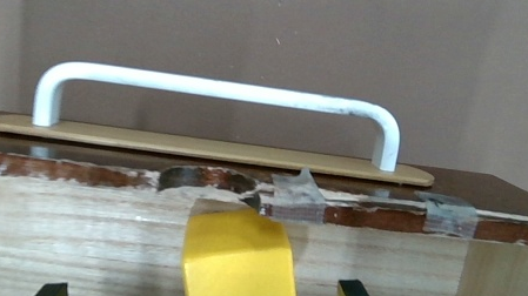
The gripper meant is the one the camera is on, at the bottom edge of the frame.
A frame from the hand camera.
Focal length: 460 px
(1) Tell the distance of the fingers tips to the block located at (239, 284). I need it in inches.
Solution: 1.5 in
